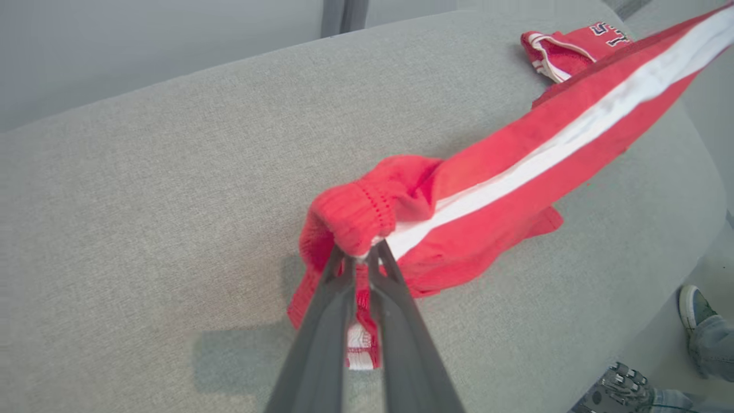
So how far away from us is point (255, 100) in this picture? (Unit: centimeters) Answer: 28.4 cm
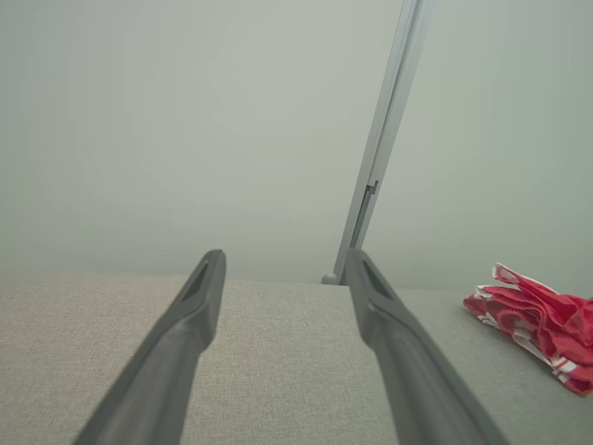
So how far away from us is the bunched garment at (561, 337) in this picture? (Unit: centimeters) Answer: 36.9 cm
